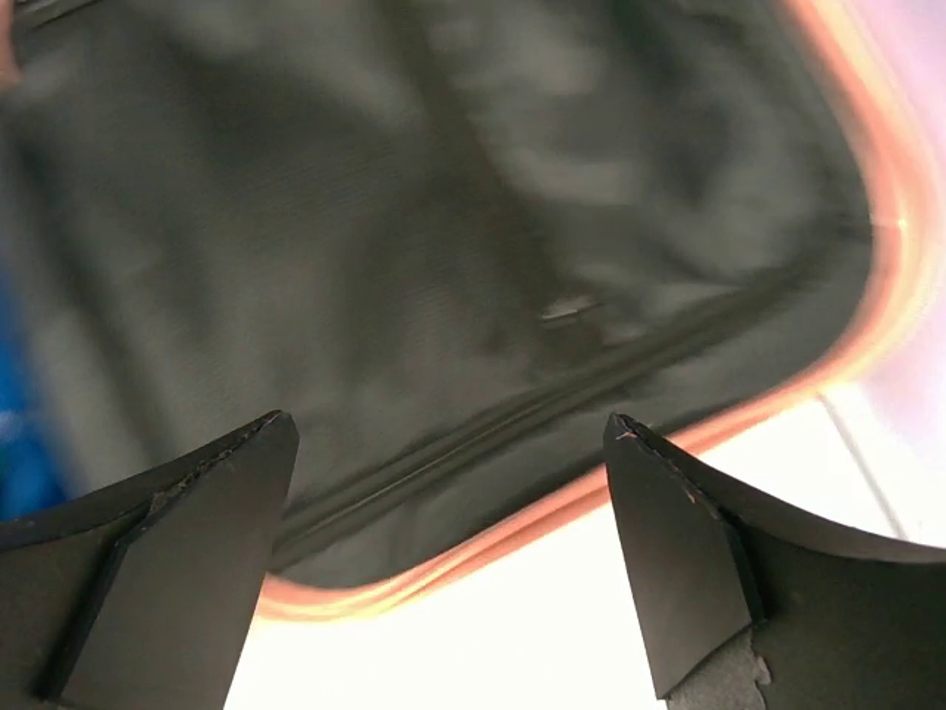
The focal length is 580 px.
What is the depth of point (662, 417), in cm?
27.8
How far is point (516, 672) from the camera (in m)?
0.36
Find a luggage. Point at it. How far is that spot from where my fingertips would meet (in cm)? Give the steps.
Where the fingertips would meet: at (448, 428), depth ≈ 14.9 cm
Luggage: at (445, 222), depth ≈ 30.1 cm
Ahead = object depth − fingertip depth = 30.1 − 14.9 = 15.2 cm
Right of the fingertips ≈ -0.8 cm
Down from the fingertips ≈ -9.0 cm
Total distance = √(ahead² + right² + down²) = √(15.2² + (-0.8)² + (-9.0)²) = 17.7 cm
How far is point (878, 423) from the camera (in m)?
0.36
